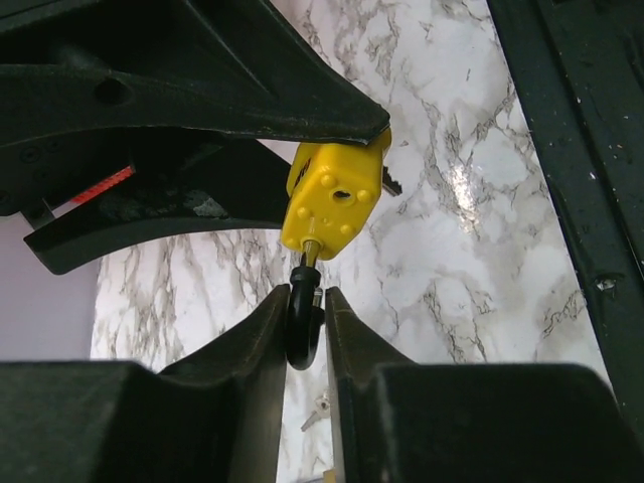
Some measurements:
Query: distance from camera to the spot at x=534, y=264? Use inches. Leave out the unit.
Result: 12.0
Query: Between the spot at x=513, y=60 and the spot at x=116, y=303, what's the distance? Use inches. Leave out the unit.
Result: 25.4
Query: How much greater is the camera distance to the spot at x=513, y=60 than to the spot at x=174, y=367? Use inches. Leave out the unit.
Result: 10.9
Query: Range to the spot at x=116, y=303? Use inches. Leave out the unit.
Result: 25.3
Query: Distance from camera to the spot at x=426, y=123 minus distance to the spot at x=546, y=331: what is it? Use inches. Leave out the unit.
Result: 3.9
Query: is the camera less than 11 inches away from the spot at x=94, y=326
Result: no
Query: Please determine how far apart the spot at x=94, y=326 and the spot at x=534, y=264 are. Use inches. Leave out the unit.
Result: 26.6
